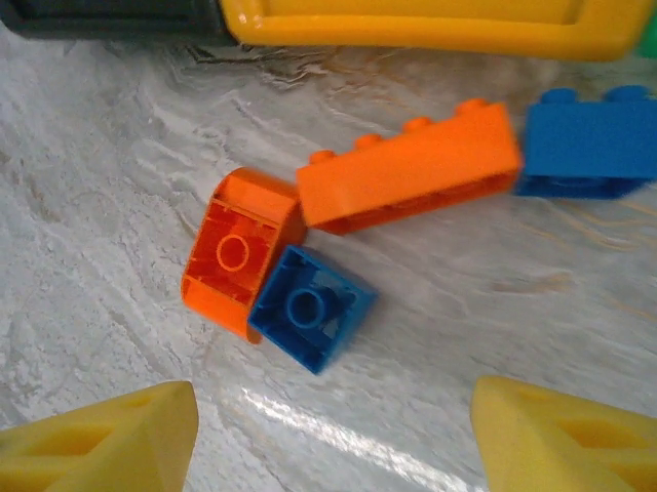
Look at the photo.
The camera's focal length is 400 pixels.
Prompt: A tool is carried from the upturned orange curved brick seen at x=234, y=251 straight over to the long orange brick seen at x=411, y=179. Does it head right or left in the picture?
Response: right

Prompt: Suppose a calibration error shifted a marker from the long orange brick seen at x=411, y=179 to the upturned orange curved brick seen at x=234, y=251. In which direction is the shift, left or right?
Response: left

